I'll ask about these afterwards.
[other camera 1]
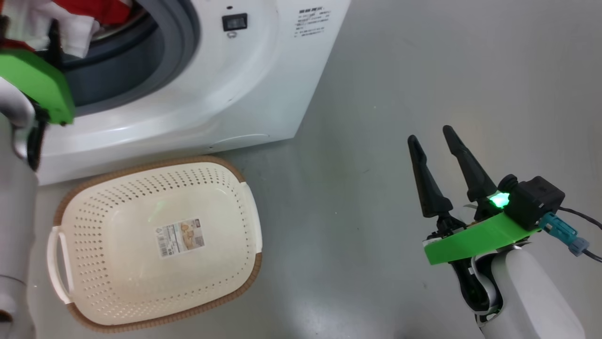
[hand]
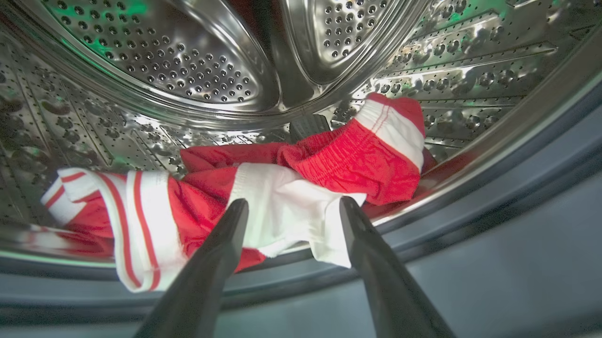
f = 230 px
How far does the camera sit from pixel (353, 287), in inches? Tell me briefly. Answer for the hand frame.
6.3 inches.

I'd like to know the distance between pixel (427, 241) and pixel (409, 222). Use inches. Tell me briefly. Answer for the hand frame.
Roughly 0.6 inches in a straight line.

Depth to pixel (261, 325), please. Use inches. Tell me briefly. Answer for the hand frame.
Depth: 6.3 inches.

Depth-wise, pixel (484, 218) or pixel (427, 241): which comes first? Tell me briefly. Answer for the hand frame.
Pixel (484, 218), I think.

